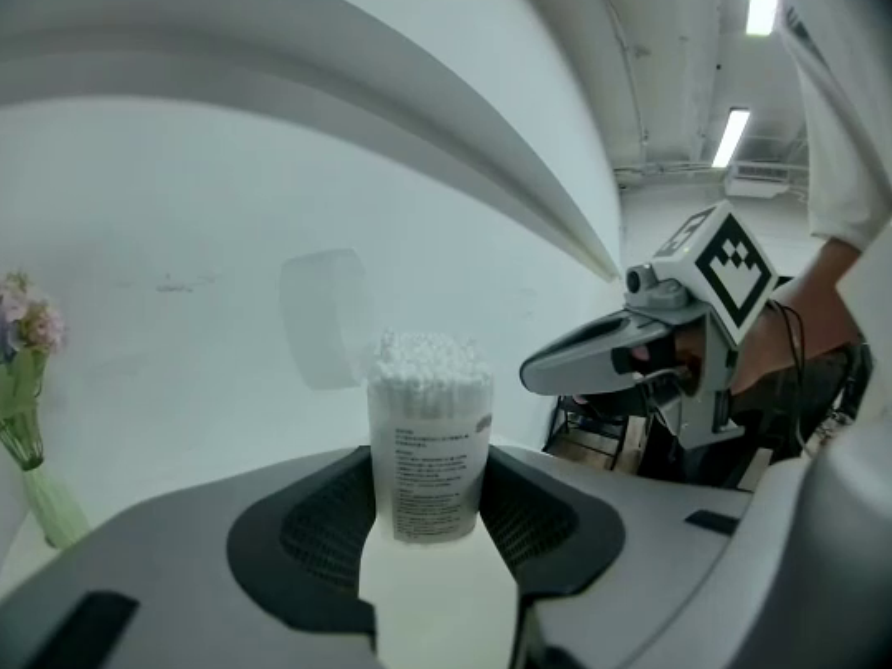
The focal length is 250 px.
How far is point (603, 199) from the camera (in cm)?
171.5
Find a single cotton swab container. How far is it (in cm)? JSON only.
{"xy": [427, 449], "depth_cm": 7.1}
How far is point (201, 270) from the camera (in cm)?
28.2
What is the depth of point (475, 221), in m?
0.714
